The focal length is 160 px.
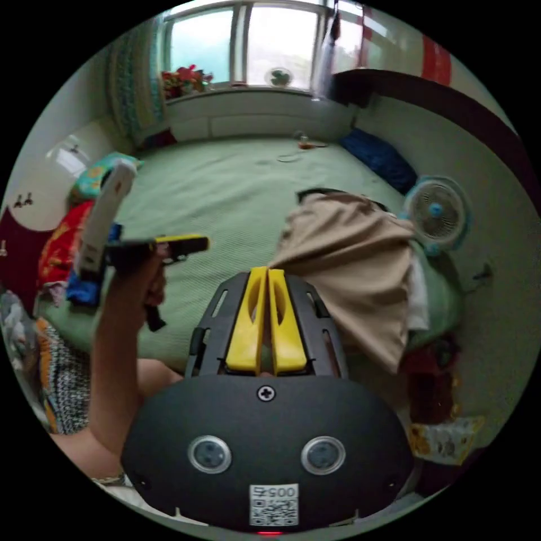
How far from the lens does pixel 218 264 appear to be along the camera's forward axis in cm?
42.5

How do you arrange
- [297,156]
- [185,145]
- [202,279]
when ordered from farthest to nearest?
[185,145]
[297,156]
[202,279]

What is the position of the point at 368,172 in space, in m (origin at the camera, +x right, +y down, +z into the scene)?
(0.661, -0.692, 0.831)

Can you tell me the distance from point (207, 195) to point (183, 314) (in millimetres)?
484

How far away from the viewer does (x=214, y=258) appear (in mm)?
433

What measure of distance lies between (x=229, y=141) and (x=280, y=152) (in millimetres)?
532

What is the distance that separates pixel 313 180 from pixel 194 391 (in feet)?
2.725

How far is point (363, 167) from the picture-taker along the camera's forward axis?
34.62 inches

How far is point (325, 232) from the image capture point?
283mm

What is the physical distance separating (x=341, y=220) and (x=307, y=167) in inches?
27.47

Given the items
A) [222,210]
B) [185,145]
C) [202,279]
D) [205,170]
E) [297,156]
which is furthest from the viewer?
[185,145]

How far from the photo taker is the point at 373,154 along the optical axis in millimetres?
815

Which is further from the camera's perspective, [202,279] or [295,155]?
[295,155]

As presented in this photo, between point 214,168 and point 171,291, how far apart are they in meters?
0.732

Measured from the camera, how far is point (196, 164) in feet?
2.511

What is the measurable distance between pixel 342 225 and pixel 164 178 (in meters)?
0.965

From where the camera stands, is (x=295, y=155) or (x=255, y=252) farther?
(x=295, y=155)

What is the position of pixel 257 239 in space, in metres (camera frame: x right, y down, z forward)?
(-0.045, -0.104, 0.468)

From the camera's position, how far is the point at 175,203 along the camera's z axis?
549 mm

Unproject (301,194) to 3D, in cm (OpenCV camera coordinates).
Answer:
(8.9, -24.3, 44.2)

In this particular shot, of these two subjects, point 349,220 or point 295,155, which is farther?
point 295,155

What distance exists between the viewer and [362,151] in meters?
0.899

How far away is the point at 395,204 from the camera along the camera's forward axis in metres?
0.653
